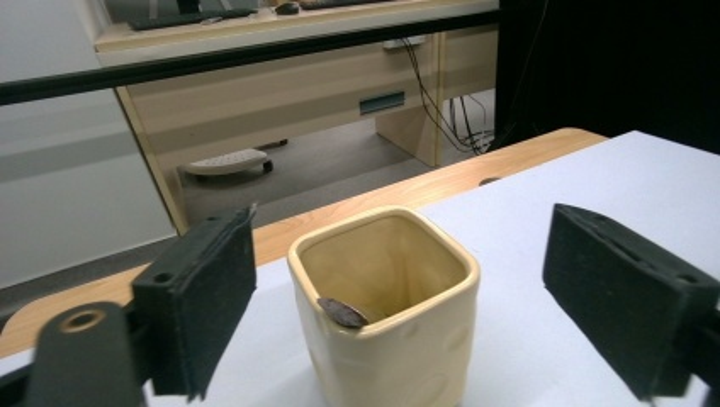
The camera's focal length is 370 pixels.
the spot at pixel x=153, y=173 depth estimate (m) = 1.24
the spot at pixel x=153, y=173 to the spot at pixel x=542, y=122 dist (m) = 1.43
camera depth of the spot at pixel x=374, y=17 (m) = 1.22
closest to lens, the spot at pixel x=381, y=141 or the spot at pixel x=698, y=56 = spot at pixel x=698, y=56
